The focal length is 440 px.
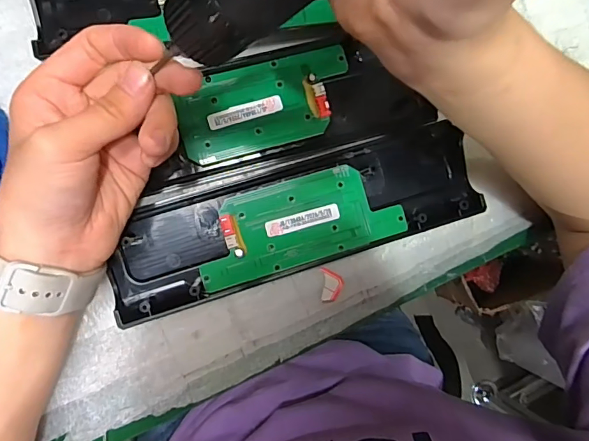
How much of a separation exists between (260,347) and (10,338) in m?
0.145

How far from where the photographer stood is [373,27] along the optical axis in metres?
0.151

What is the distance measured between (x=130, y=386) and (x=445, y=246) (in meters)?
0.235

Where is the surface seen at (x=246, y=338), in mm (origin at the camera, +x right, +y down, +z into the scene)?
(-33, 80, 296)

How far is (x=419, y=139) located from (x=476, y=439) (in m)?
0.191

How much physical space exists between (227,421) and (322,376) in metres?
0.093

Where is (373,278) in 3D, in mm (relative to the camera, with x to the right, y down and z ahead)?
(55, 40, 309)

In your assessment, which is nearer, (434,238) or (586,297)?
(586,297)

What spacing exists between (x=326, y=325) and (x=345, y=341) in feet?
0.493

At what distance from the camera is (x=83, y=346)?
0.906 ft

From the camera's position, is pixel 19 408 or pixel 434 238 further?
pixel 434 238

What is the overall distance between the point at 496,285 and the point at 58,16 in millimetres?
931

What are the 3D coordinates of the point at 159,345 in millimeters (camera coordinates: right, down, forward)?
(-87, 81, 286)

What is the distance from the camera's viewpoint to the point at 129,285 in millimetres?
275

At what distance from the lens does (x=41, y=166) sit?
191mm

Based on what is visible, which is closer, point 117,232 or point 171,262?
point 117,232

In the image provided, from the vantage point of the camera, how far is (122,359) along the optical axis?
0.910 ft

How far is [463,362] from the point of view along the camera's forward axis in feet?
3.741

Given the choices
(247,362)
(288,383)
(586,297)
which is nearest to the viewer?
(586,297)

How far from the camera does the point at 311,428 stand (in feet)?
1.088

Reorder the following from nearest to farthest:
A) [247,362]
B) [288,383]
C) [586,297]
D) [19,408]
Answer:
[19,408], [586,297], [247,362], [288,383]

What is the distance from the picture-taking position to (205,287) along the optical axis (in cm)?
27.9

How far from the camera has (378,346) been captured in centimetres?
47.0
